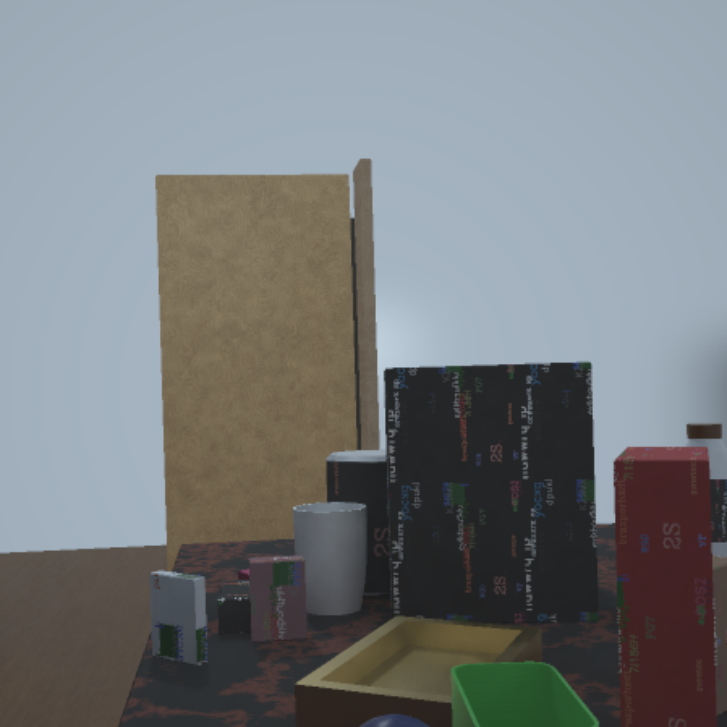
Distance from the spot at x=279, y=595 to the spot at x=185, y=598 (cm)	7.0cm
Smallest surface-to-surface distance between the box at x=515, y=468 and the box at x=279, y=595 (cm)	6.0cm
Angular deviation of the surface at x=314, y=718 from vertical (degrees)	0 degrees
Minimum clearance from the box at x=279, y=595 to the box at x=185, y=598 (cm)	4.6cm
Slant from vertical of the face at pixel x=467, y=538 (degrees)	0 degrees
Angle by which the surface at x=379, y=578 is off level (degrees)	90 degrees
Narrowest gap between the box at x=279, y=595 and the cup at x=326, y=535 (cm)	4.0cm
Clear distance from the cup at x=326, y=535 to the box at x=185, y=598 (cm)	11.9cm
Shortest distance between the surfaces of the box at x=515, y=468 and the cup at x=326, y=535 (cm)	1.6cm
